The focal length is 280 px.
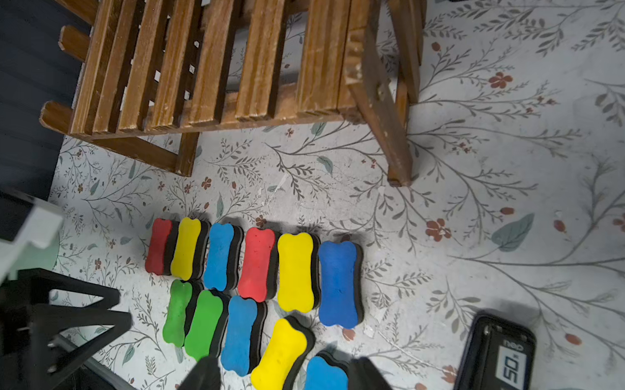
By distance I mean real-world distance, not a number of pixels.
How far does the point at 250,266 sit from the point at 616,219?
290 mm

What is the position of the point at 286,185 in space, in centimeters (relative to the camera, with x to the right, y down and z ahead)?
(-3.2, -0.9, 32.3)

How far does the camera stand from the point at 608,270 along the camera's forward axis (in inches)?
8.12

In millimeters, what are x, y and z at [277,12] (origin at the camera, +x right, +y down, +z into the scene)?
(-22, -100, 172)

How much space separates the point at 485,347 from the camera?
194mm

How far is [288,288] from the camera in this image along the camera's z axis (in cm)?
27.3

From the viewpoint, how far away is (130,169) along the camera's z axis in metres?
0.455

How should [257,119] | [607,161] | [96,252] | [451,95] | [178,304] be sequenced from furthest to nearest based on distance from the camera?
[96,252]
[178,304]
[451,95]
[607,161]
[257,119]

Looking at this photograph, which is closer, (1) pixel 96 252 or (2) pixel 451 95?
(2) pixel 451 95

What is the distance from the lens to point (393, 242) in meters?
0.264

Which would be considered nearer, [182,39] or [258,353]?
[182,39]

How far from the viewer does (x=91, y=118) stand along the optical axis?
0.826 ft

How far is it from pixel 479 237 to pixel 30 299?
1.234ft

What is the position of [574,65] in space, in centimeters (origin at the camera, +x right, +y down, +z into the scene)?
(19.8, -9.1, 24.1)

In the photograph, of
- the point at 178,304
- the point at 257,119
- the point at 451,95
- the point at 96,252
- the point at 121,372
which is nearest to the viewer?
the point at 257,119

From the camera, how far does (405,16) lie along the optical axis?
0.199m

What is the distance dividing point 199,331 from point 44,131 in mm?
608

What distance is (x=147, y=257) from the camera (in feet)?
1.195

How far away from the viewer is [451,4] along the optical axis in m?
0.292

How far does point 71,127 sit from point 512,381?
40.3cm

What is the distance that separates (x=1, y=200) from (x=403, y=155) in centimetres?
29.7

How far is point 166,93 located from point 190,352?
0.258 m
